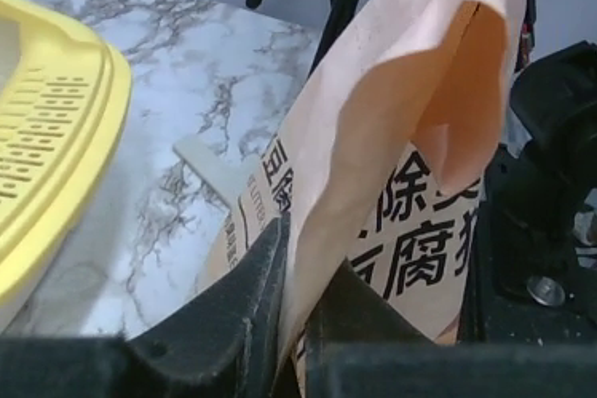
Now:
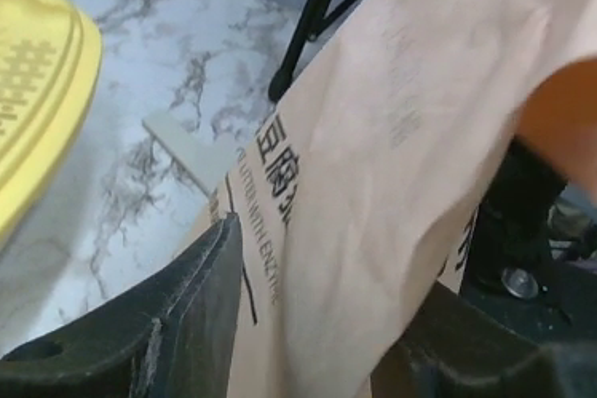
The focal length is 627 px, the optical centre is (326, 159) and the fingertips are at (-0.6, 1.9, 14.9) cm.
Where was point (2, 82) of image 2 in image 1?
[39, 116]
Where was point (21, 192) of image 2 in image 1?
[60, 218]
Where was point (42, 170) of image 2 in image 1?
[79, 196]
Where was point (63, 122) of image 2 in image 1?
[96, 151]
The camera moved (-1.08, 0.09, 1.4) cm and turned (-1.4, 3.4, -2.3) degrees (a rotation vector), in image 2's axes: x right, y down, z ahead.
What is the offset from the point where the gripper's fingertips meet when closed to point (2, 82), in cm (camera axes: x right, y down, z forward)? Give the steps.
In image 1: (39, 116)
Lens distortion: small
With the camera's turn undone = (39, 116) rotated by (1.4, -3.4, 2.3) degrees = (-6, 86)
Disparity in x = -6 − 2 = -8 px, too small to triangulate
Depth by eye ≈ 32.7 cm
Right of the camera ≈ -17.1 cm
Down from the camera ≈ -4.1 cm
From the fingertips = (right, down, depth) − fingertips = (-17.1, -4.1, 32.7) − (-0.6, 1.9, 14.9) = (-16.5, -6.0, 17.8) cm
Between the fingers? no
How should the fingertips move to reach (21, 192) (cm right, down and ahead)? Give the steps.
In image 1: (60, 218)
Lens distortion: small
With the camera's turn undone = (60, 218) rotated by (1.4, -3.4, 2.3) degrees = (14, 192)
Disparity in x = 14 − 21 = -7 px, too small to triangulate
Depth by eye ≈ 28.5 cm
Right of the camera = (x − centre x) × depth / focal length = (21 − 326) × 28.5 / 627 = -13.9 cm
Down from the camera = (y − centre y) × depth / focal length = (192 − 159) × 28.5 / 627 = 1.5 cm
From the fingertips = (right, down, depth) − fingertips = (-13.9, 1.5, 28.5) − (-0.6, 1.9, 14.9) = (-13.3, -0.4, 13.6) cm
Between the fingers? no
